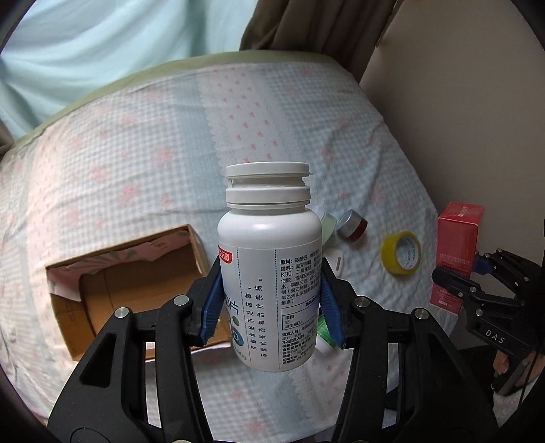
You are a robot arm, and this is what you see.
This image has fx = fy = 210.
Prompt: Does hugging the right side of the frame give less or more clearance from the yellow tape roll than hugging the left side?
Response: less

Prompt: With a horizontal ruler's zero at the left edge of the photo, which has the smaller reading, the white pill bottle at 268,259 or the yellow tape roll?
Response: the white pill bottle

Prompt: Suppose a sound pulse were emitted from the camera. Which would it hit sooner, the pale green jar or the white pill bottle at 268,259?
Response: the white pill bottle

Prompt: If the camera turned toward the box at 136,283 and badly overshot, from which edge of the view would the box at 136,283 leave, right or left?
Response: right

